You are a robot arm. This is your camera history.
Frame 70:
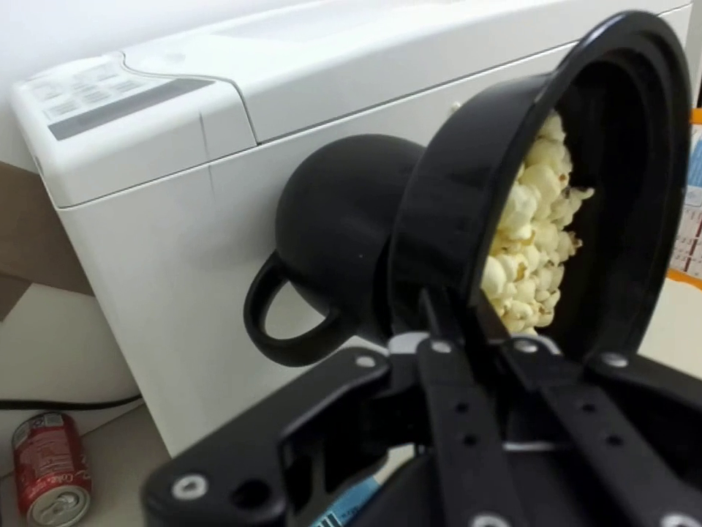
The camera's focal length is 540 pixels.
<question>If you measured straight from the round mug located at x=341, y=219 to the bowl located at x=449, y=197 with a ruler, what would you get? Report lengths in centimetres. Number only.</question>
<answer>8.7</answer>
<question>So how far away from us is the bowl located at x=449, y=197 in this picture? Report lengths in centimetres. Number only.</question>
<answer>16.5</answer>
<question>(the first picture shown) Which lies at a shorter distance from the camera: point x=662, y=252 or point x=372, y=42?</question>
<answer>point x=662, y=252</answer>
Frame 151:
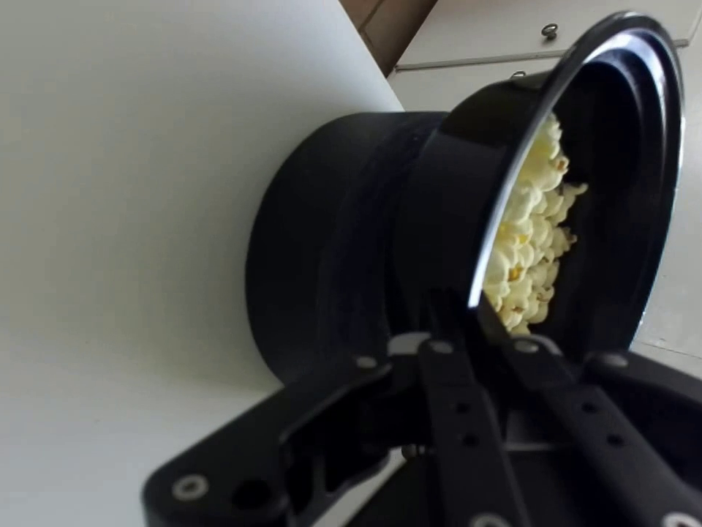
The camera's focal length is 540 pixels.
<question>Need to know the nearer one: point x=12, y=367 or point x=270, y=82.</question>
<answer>point x=12, y=367</answer>
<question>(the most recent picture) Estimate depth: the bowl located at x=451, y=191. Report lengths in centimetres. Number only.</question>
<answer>16.6</answer>
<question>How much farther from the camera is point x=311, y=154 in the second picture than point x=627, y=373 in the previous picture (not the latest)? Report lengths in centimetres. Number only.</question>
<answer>10.8</answer>
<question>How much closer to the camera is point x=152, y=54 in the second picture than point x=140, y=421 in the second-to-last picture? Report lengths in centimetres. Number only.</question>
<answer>47.8</answer>
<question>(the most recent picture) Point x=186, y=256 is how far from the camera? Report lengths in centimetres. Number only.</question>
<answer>20.7</answer>
